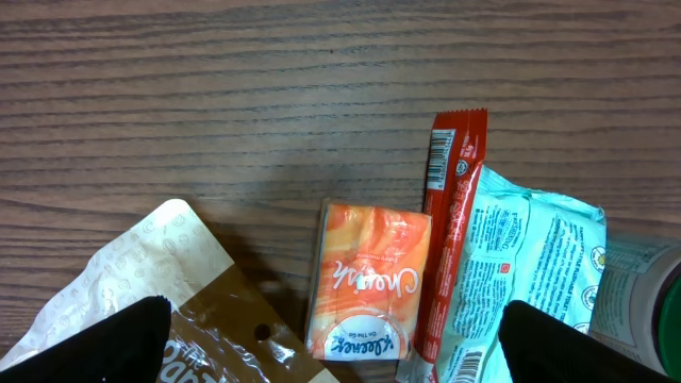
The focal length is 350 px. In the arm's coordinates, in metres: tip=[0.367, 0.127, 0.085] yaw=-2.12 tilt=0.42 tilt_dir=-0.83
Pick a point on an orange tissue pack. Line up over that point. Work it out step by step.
Orange tissue pack: at (372, 244)
Where the gripper would land: (320, 261)
Error right in the picture ≈ 0.025 m
Error up in the picture ≈ 0.007 m
Picture right, in the arm's axes = (cos(yaw), sin(yaw)) = (cos(-2.12), sin(-2.12)) = (-0.522, -0.853)
Picture up, in the arm's axes = (-sin(yaw), cos(yaw)) = (0.853, -0.522)
Move = error right × picture right + error up × picture up = 0.025 × (-0.522, -0.853) + 0.007 × (0.853, -0.522) = (-0.007, -0.025) m
New position = tip + move = (0.367, 0.127) + (-0.007, -0.025) = (0.360, 0.102) m
Distance to move = √((-0.007)² + (-0.025)²) = 0.026 m
Lined up already (within 0.02 m)? 0.026 ≥ 0.02, so no
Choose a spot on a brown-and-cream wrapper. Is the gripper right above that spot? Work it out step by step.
Brown-and-cream wrapper: at (166, 260)
Where the gripper would land: (320, 261)
Error right in the picture ≈ -0.071 m
Error up in the picture ≈ 0.000 m
Picture right, in the arm's axes = (cos(yaw), sin(yaw)) = (cos(-2.12), sin(-2.12)) = (-0.522, -0.853)
Picture up, in the arm's axes = (-sin(yaw), cos(yaw)) = (0.853, -0.522)
Move = error right × picture right + error up × picture up = -0.071 × (-0.522, -0.853) + 0.000 × (0.853, -0.522) = (0.037, 0.061) m
New position = tip + move = (0.367, 0.127) + (0.037, 0.061) = (0.404, 0.188) m
Distance to move = √(0.037² + 0.061²) = 0.071 m
Lined up (within 0.02 m)? 0.071 ≥ 0.02, so no
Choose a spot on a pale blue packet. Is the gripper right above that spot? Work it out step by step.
Pale blue packet: at (533, 253)
Where the gripper would land: (320, 261)
Error right in the picture ≈ 0.106 m
Error up in the picture ≈ 0.001 m
Picture right, in the arm's axes = (cos(yaw), sin(yaw)) = (cos(-2.12), sin(-2.12)) = (-0.522, -0.853)
Picture up, in the arm's axes = (-sin(yaw), cos(yaw)) = (0.853, -0.522)
Move = error right × picture right + error up × picture up = 0.106 × (-0.522, -0.853) + 0.001 × (0.853, -0.522) = (-0.054, -0.091) m
New position = tip + move = (0.367, 0.127) + (-0.054, -0.091) = (0.313, 0.036) m
Distance to move = √((-0.054)² + (-0.091)²) = 0.106 m
Lined up (within 0.02 m)? 0.106 ≥ 0.02, so no
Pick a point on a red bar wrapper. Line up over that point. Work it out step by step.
Red bar wrapper: at (460, 127)
Where the gripper would land: (320, 261)
Error right in the picture ≈ 0.071 m
Error up in the picture ≈ 0.064 m
Picture right, in the arm's axes = (cos(yaw), sin(yaw)) = (cos(-2.12), sin(-2.12)) = (-0.522, -0.853)
Picture up, in the arm's axes = (-sin(yaw), cos(yaw)) = (0.853, -0.522)
Move = error right × picture right + error up × picture up = 0.071 × (-0.522, -0.853) + 0.064 × (0.853, -0.522) = (0.018, -0.094) m
New position = tip + move = (0.367, 0.127) + (0.018, -0.094) = (0.385, 0.033) m
Distance to move = √(0.018² + (-0.094)²) = 0.096 m
Lined up already (within 0.02 m)? 0.096 ≥ 0.02, so no
